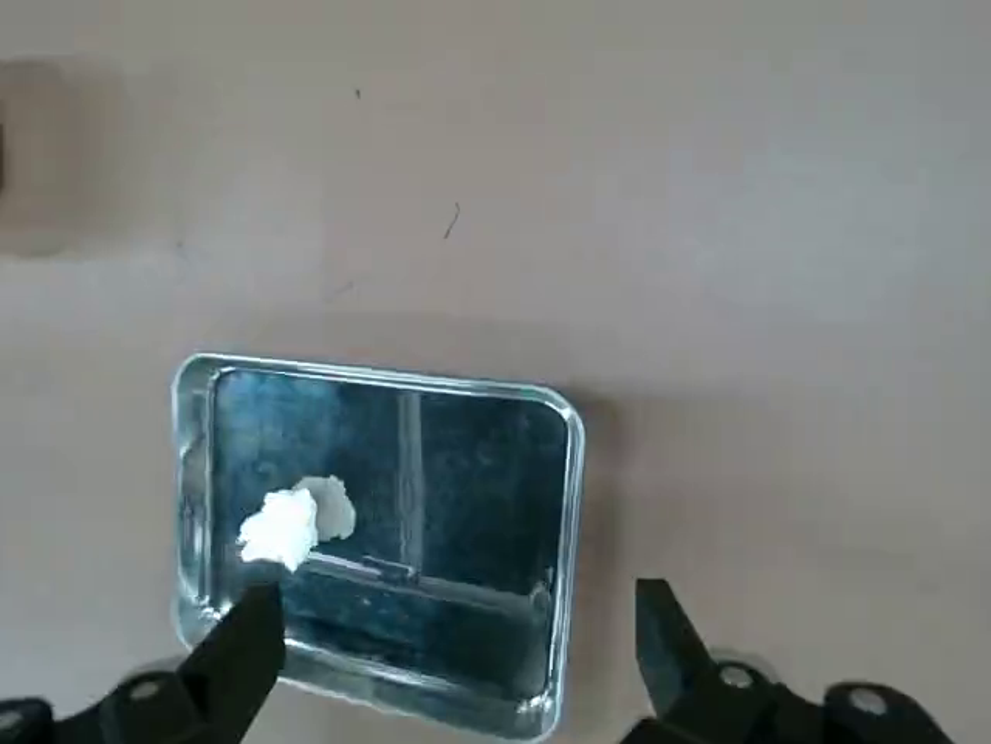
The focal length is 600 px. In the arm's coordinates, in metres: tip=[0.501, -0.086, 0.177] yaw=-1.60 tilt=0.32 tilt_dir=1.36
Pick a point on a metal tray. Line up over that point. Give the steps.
Metal tray: pixel (435, 613)
Where the gripper would land: (582, 459)
Offset right in the image ≈ -0.086 m
Offset up in the image ≈ -0.095 m
Image right, in the arm's axes = (cos(yaw), sin(yaw)) = (cos(-1.60), sin(-1.60)) = (-0.029, -1.000)
Image up, in the arm's axes = (-sin(yaw), cos(yaw)) = (1.000, -0.029)
Move = offset right × image right + offset up × image up = -0.086 × (-0.029, -1.000) + (-0.095) × (1.000, -0.029) = (-0.093, 0.089) m
New position = tip + move = (0.501, -0.086) + (-0.093, 0.089) = (0.408, 0.003) m
Length of the move = √((-0.093)² + 0.089²) = 0.129 m
Already lined up (within 0.02 m)? 0.129 ≥ 0.02, so no
